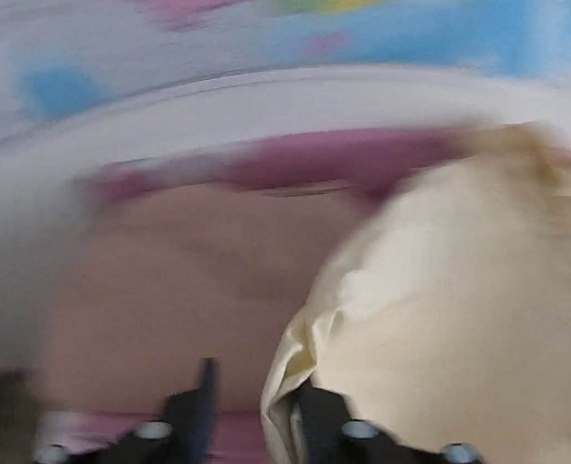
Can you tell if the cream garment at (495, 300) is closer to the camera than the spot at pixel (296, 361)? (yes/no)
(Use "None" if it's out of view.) no
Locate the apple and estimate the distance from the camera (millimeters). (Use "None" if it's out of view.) None
